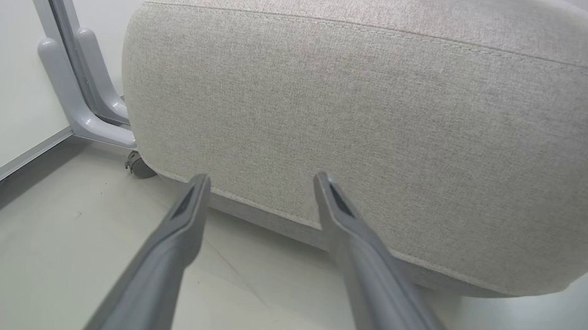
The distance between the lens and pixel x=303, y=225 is 34.0 centimetres.
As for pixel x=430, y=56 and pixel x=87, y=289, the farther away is pixel x=87, y=289.
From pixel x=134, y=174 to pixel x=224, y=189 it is 29.8 centimetres.
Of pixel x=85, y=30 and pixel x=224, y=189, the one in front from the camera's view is pixel x=224, y=189.
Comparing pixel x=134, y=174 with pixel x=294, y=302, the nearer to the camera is pixel x=294, y=302.
